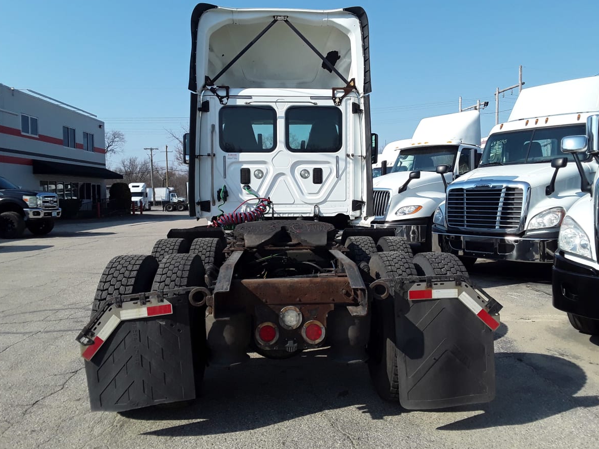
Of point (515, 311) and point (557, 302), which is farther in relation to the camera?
point (515, 311)

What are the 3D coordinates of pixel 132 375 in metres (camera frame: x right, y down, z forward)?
(-1.04, 0.94, 3.14)

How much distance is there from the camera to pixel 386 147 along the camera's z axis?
19.6 m

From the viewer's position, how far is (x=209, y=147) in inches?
246

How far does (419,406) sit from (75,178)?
3377 cm

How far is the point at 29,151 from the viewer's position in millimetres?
27905

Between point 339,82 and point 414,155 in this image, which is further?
point 414,155

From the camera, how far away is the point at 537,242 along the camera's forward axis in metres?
7.18

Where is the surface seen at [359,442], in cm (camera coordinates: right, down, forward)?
(38, 136, 314)

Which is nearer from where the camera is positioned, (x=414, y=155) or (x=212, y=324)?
(x=212, y=324)

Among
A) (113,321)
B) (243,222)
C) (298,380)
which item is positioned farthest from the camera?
(243,222)

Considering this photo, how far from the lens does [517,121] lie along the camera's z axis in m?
9.20

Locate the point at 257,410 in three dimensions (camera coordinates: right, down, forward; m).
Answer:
(-0.30, 1.33, 3.62)

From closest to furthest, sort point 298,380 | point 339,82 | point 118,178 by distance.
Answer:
point 298,380 → point 339,82 → point 118,178

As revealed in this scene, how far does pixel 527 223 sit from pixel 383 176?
4.38 m

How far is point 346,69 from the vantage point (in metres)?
6.88

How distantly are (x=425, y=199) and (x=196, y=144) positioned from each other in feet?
16.8

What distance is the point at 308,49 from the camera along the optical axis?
22.6ft

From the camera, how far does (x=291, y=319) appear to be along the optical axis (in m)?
3.23

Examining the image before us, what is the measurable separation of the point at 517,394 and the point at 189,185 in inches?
165

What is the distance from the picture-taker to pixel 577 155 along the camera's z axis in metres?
7.75

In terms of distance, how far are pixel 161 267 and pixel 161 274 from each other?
0.32 feet

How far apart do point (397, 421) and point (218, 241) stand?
2.44 meters
